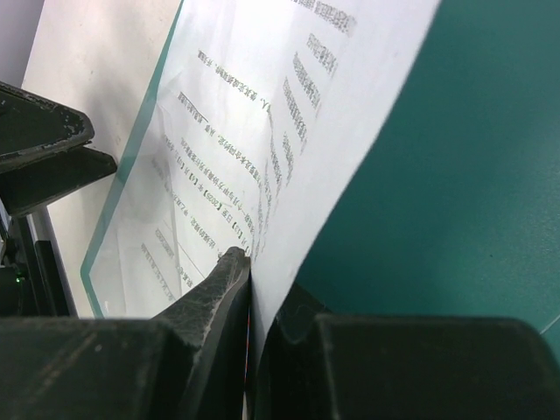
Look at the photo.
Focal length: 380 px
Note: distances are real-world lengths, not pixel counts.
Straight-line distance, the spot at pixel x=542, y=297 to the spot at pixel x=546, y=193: 1.1 inches.
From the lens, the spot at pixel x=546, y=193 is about 4.1 inches away.
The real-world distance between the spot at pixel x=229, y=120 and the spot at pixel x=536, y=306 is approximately 5.6 inches.
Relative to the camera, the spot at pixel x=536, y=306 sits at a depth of 4.0 inches.
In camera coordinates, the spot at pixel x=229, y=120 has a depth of 7.3 inches.
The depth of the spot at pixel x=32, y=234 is 15.2 inches.
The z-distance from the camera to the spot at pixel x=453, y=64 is 4.7 inches.
